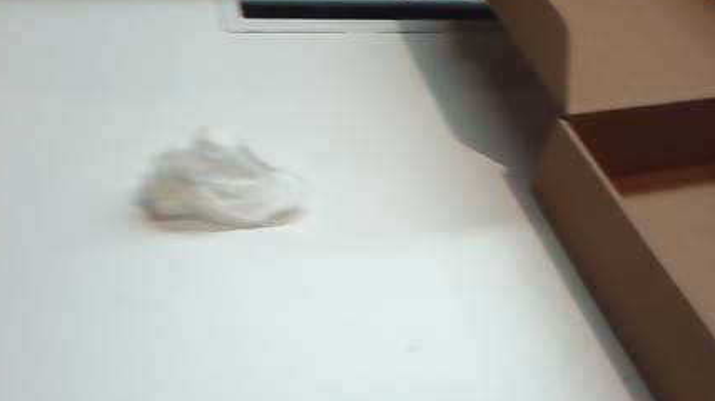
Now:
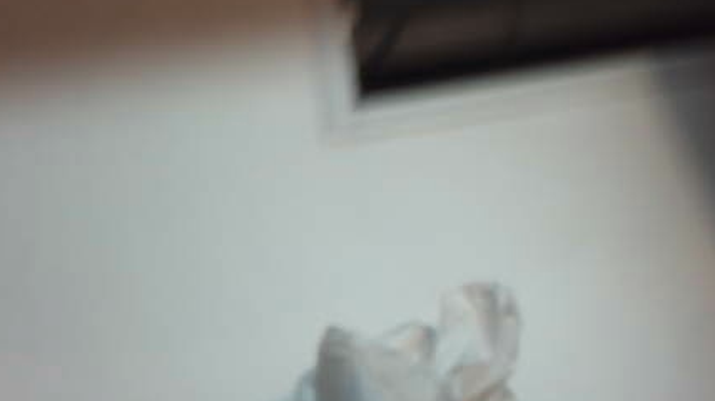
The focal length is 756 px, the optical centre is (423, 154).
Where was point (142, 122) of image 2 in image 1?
[122, 15]
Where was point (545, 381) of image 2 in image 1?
[328, 134]
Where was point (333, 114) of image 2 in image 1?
[226, 25]
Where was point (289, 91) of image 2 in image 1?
[204, 11]
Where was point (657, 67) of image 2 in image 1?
[395, 23]
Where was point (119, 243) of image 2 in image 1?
[112, 63]
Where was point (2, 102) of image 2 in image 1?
out of view
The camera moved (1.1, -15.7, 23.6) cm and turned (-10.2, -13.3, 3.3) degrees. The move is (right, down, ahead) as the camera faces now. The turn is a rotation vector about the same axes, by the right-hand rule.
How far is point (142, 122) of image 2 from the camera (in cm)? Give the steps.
Same point in image 1: (122, 15)
Lens distortion: small
With the camera's turn undone = (122, 15) rotated by (10.2, 13.3, -3.3) degrees = (291, -104)
Disparity in y = -104 - 122 = -226 px
Pixels from centre = -104 - 154 = -258 px
Depth = (focal length * move down - pixels from centre * move ahead) / disparity = (756 * (-15.7) - (-258) * 23.6) / (-226) = (-11869.2 - (-6088.8)) / (-226) = -5780.4 / (-226) = 25.6 cm
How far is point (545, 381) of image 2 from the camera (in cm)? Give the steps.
Same point in image 1: (328, 134)
Lens distortion: small
With the camera's turn undone = (328, 134) rotated by (10.2, 13.3, -3.3) degrees = (500, -3)
Disparity in y = -3 - 381 = -384 px
Pixels from centre = -3 - 154 = -157 px
Depth = (focal length * move down - pixels from centre * move ahead) / disparity = (756 * (-15.7) - (-157) * 23.6) / (-384) = (-11869.2 - (-3705.2)) / (-384) = -8164 / (-384) = 21.3 cm
